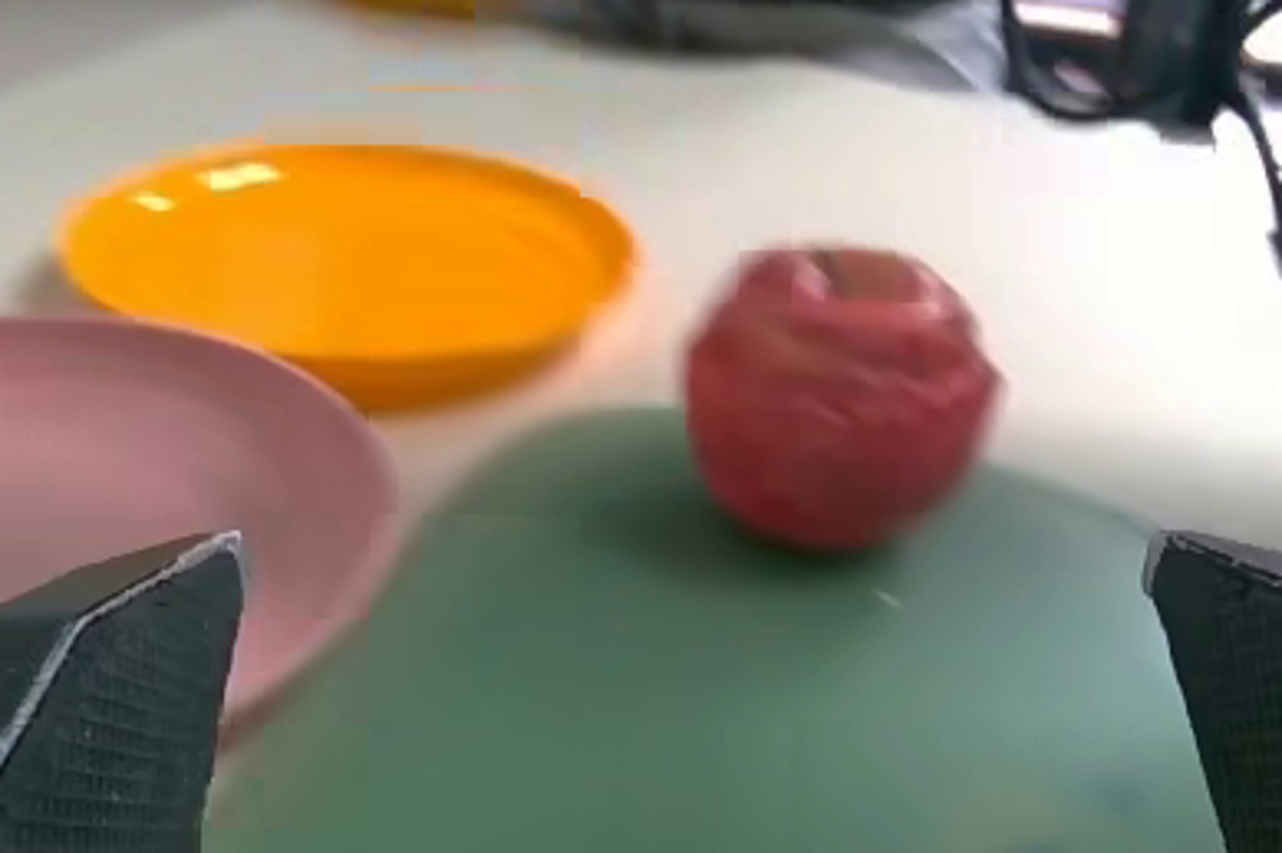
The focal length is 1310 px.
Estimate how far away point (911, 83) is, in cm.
82.1
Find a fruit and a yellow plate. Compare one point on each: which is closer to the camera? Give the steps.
Fruit: at (838, 380), depth ≈ 29.0 cm
Yellow plate: at (423, 278), depth ≈ 46.7 cm
Compare the depths: 29.0 < 46.7
Closer: fruit
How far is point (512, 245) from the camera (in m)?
0.496
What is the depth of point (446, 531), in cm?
32.7
